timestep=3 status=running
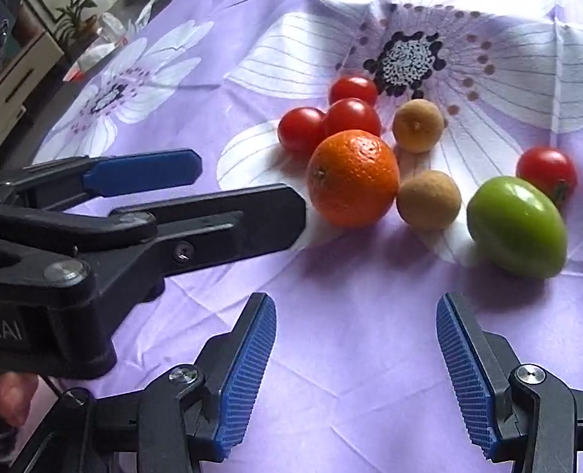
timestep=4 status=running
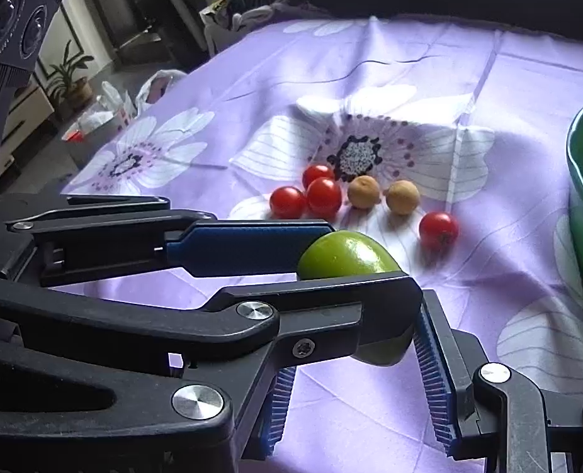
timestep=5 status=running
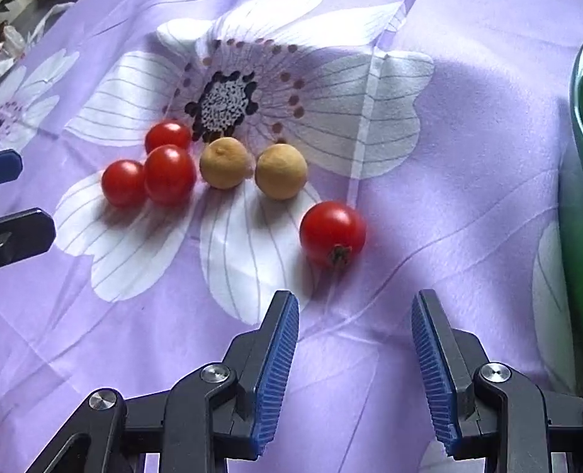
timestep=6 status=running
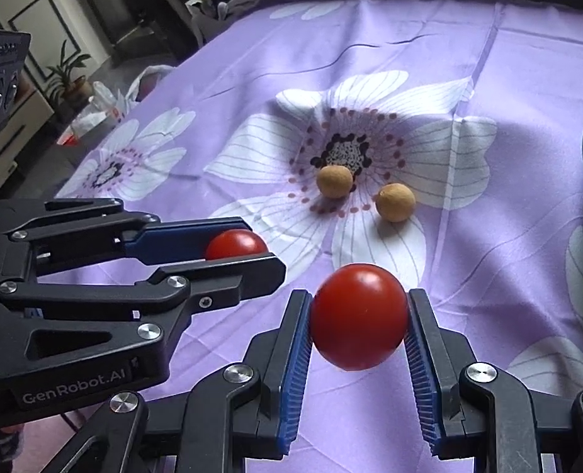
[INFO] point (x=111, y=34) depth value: 212.3 cm
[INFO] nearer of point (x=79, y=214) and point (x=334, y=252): point (x=79, y=214)
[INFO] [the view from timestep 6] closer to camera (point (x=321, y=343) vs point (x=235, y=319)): point (x=321, y=343)
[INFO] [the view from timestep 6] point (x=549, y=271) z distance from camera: 16.3 cm
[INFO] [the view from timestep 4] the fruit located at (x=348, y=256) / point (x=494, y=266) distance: 14.2 cm
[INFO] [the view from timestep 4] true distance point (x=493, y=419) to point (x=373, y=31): 56.3 cm
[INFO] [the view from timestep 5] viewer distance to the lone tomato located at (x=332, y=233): 15.3 cm
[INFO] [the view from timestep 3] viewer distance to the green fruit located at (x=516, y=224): 12.0 cm
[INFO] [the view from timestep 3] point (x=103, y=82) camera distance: 39.7 cm
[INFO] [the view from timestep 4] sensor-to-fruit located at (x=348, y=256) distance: 11.2 cm
